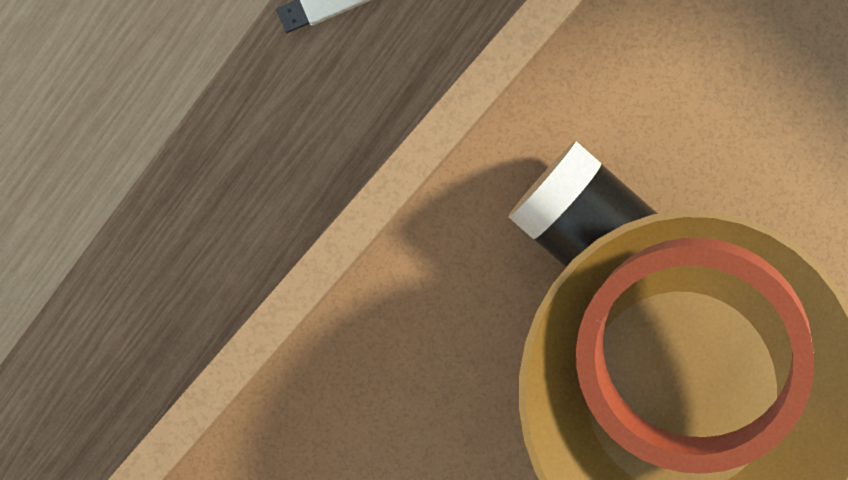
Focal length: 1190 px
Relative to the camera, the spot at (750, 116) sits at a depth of 0.560 metres.
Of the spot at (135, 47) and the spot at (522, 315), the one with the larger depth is the spot at (135, 47).
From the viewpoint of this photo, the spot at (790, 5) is 0.558 metres away.
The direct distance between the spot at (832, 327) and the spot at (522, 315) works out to 0.139 metres.
